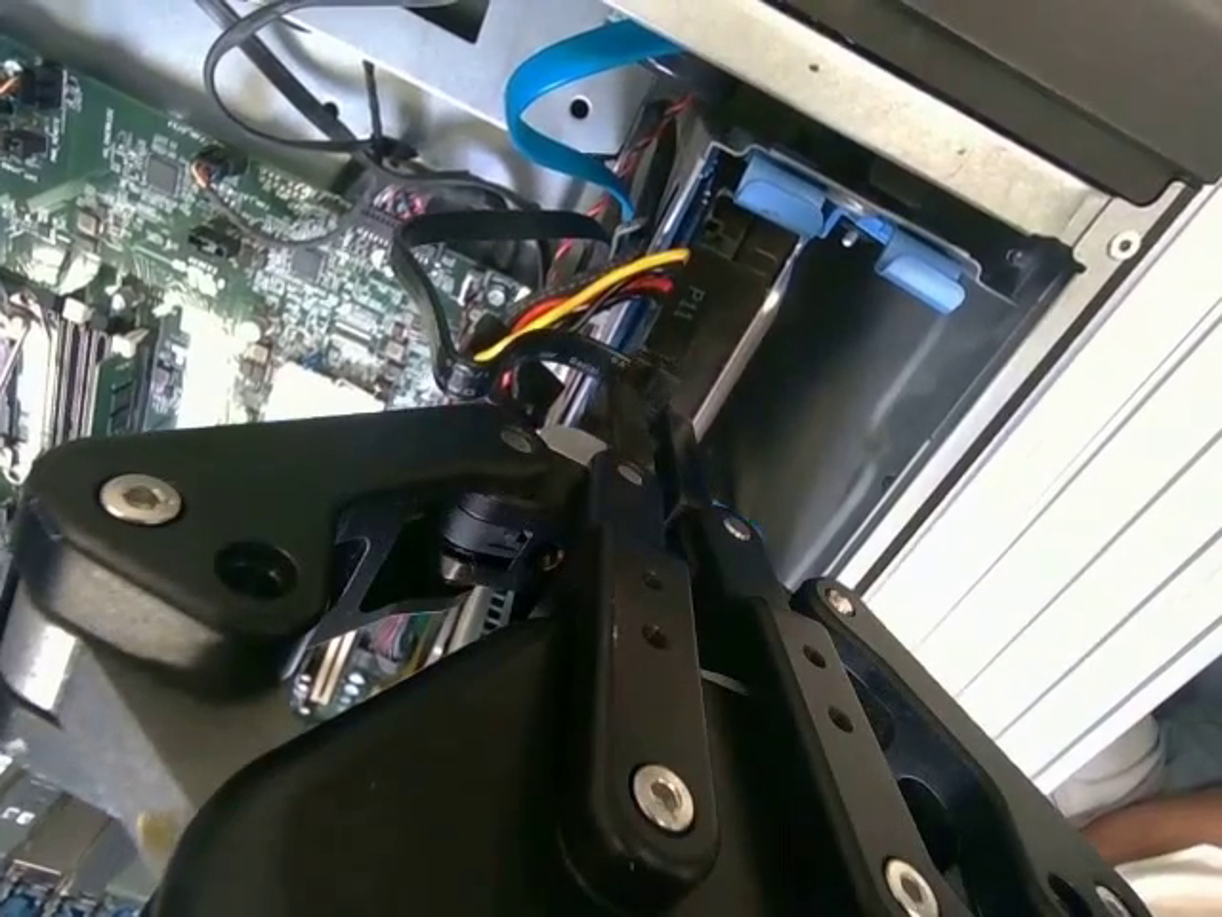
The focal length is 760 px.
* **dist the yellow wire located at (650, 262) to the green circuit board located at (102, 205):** 0.256 meters.
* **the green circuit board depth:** 0.291 meters.
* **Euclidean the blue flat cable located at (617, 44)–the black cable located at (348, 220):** 0.188 meters.
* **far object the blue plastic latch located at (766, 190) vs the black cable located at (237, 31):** The black cable.
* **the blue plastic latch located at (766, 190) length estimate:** 0.016 meters.
